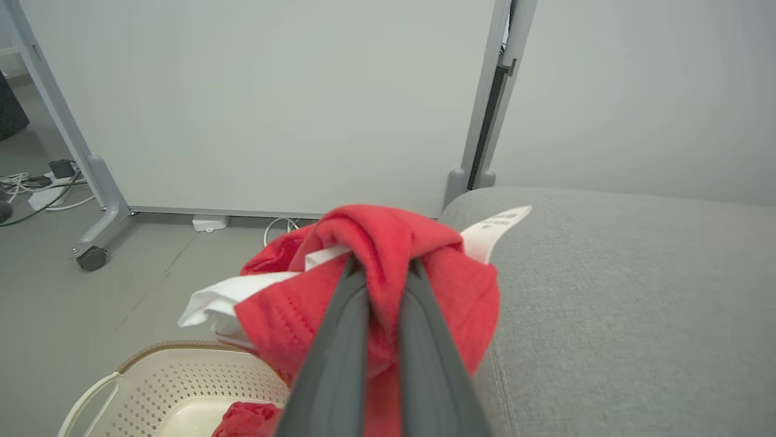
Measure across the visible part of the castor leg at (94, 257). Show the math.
Actual size ~ 6.9 cm
Edges: (81, 268), (105, 250)
Apparent size = sqrt((105 - 81)**2 + (268 - 250)**2) = 30 px
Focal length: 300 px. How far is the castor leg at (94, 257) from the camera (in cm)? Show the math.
Depth = focal length * actual size / apparent size = 300 * 6.9 / 30 = 69.0 cm
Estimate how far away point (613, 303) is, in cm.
27.3
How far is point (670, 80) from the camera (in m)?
0.587
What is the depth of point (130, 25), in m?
0.558
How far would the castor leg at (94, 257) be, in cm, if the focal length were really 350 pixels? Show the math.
Depth = focal length * actual size / apparent size = 350 * 6.9 / 30 = 80.5 cm
